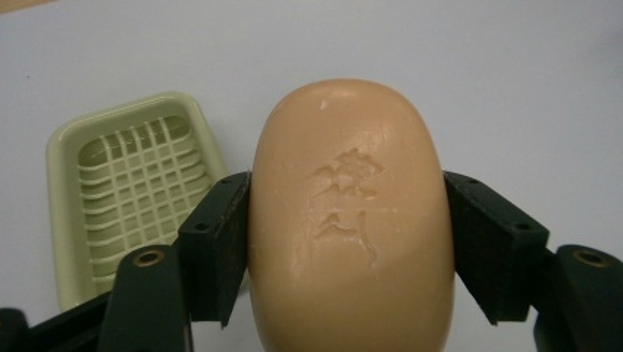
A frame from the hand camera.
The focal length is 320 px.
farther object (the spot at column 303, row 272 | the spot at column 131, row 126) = spot at column 131, row 126
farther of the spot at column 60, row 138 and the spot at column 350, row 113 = spot at column 60, row 138
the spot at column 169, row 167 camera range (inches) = 7.4
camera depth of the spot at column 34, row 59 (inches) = 9.9
